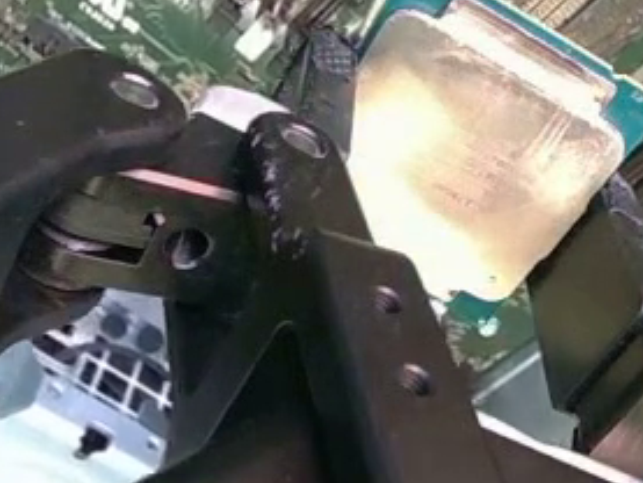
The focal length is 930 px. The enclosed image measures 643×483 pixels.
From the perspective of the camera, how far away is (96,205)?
0.102 metres

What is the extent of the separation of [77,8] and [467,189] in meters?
0.166

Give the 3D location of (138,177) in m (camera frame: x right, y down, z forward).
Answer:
(-0.020, -0.007, 0.102)

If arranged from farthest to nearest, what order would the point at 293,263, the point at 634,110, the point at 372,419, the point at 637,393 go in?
the point at 634,110 > the point at 637,393 > the point at 293,263 > the point at 372,419

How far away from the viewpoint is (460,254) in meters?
0.151

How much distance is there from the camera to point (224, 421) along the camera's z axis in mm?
96

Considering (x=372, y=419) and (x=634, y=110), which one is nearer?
(x=372, y=419)

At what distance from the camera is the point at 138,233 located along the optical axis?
0.346 ft

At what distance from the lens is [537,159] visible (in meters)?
0.139

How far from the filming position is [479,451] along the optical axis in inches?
2.93

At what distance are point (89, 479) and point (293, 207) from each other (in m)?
0.189

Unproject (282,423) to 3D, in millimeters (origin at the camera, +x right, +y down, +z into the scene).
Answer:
(-3, 15, 78)

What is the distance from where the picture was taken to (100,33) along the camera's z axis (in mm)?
272

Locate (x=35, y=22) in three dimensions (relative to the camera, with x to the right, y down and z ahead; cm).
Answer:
(-8.2, -6.4, 27.2)

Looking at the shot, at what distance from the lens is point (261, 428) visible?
0.078 meters

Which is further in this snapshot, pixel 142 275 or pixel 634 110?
pixel 634 110

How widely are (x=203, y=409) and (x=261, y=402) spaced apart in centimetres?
1.2

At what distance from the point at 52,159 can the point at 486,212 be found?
0.249ft

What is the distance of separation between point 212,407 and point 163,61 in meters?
0.193

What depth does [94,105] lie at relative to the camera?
100 millimetres

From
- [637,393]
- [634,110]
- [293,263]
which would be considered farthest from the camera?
[634,110]

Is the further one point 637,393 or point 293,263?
point 637,393

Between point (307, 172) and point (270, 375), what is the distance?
0.027 meters
